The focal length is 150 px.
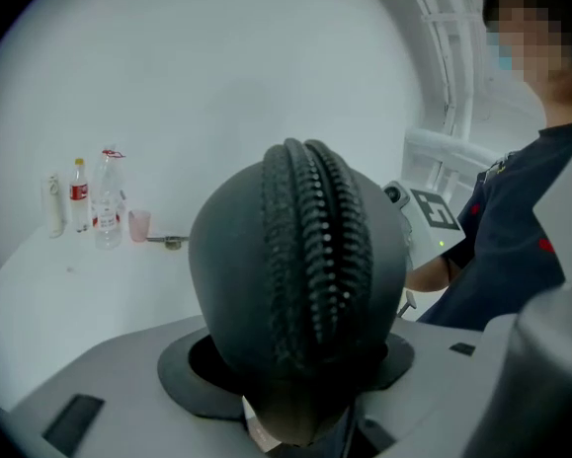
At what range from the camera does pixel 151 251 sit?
406 mm

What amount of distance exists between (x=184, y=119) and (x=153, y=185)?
235mm

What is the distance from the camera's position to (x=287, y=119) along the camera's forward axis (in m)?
0.536

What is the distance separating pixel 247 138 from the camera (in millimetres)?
499

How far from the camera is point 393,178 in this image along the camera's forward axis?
1277mm

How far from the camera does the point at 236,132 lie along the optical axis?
0.470 meters

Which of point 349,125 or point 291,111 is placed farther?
point 349,125

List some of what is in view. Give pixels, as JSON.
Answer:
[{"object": "black oval glasses case", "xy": [301, 269]}]

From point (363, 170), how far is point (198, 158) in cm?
98.6

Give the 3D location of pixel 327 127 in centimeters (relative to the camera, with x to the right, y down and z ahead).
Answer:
(20.2, -50.1, 64.5)

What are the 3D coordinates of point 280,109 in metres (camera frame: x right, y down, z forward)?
(-0.024, -0.473, 0.499)

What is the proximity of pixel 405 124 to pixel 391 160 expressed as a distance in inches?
16.17

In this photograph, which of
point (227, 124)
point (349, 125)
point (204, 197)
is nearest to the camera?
point (227, 124)

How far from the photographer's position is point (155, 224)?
455 millimetres

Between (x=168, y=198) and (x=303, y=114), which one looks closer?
(x=168, y=198)

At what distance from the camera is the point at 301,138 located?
60.6 cm

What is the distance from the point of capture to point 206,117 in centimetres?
39.6

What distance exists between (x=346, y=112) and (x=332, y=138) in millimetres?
182
